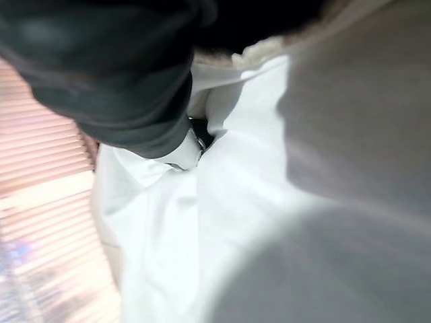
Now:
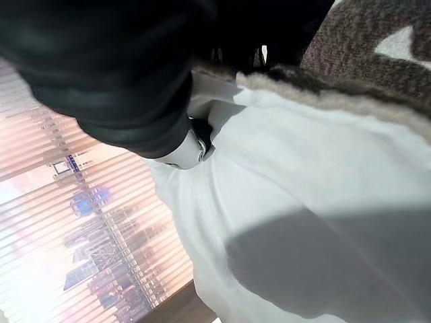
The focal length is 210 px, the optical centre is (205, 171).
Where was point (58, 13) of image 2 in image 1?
on the gripper
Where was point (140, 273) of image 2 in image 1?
out of view
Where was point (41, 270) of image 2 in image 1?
out of view
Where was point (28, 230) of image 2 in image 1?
out of view
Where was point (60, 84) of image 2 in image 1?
on the gripper
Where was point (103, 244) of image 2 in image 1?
[7, 320]
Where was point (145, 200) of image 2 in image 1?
[78, 259]
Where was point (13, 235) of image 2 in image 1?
out of view
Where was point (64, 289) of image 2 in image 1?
out of view
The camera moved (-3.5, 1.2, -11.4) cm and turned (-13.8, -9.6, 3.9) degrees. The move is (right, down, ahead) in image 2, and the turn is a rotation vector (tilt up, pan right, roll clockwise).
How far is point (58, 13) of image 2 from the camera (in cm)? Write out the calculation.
Match in image 1: it moves with the camera, so can't triangulate
Estimated depth ≈ 5.6 cm
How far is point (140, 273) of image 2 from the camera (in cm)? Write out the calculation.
Match in image 1: out of view, so can't triangulate
Estimated depth ≈ 118.6 cm
